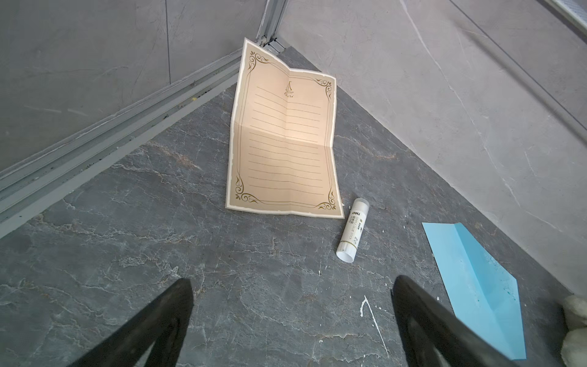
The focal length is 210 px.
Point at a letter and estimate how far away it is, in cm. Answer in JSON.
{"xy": [283, 142], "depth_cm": 35.0}
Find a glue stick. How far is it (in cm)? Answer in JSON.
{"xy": [353, 231], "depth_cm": 29.8}
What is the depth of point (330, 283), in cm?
27.4
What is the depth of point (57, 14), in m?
0.185
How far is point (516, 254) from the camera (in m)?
0.512
